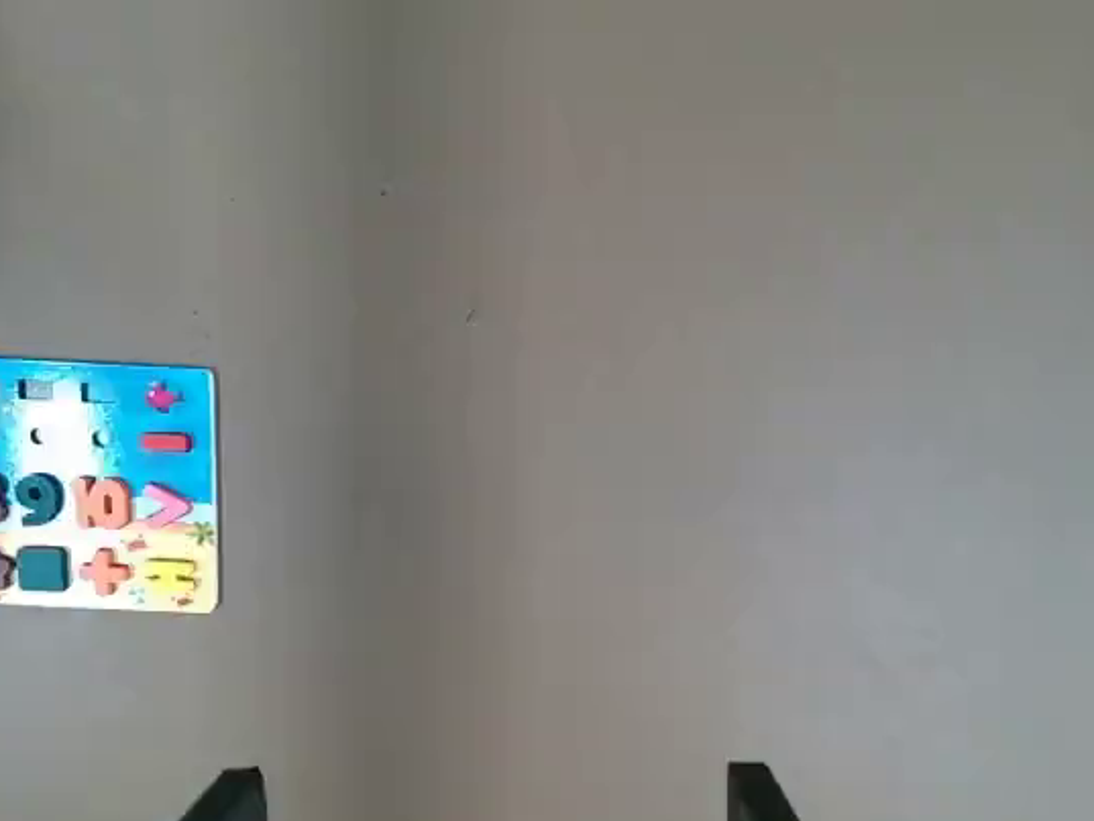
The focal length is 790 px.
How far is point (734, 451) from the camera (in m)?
0.557
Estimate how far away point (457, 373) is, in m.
0.553
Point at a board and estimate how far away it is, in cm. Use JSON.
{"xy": [58, 479], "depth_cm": 56.2}
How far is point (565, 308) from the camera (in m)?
0.546
